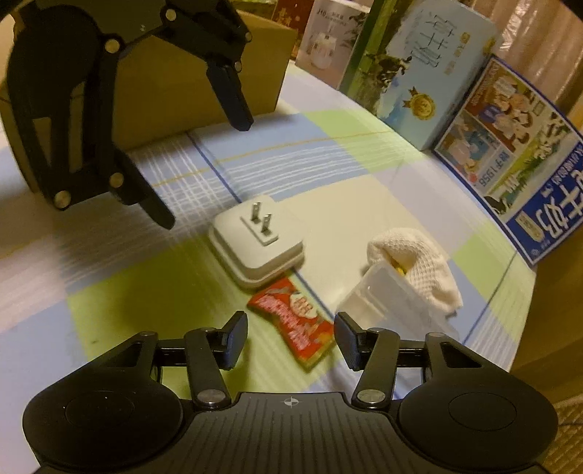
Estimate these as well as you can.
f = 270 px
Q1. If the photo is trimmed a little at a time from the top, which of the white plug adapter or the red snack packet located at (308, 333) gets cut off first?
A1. The white plug adapter

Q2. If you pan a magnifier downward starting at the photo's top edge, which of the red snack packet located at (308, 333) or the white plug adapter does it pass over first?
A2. The white plug adapter

